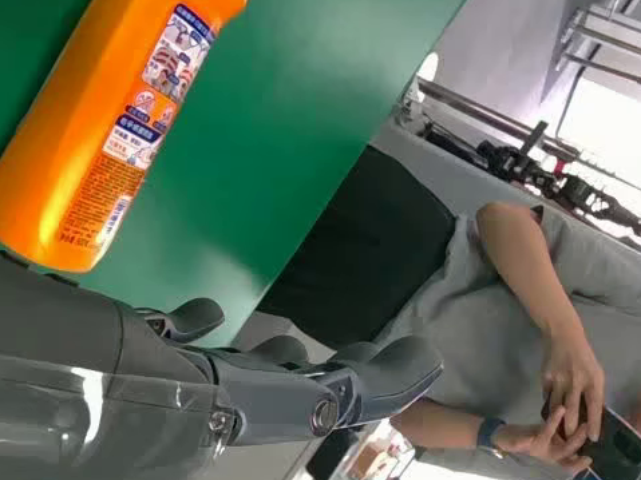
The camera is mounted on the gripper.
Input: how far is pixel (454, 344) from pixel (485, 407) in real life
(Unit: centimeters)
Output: 11.2 centimeters.
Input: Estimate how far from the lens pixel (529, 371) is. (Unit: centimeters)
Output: 96.0 centimeters.
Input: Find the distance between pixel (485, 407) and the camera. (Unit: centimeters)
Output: 97.4 centimeters.
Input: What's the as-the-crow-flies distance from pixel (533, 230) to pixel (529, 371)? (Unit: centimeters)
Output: 22.4 centimeters.
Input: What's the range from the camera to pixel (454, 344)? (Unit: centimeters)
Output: 97.8 centimeters.
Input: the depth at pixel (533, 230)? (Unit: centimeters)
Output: 93.1 centimeters.
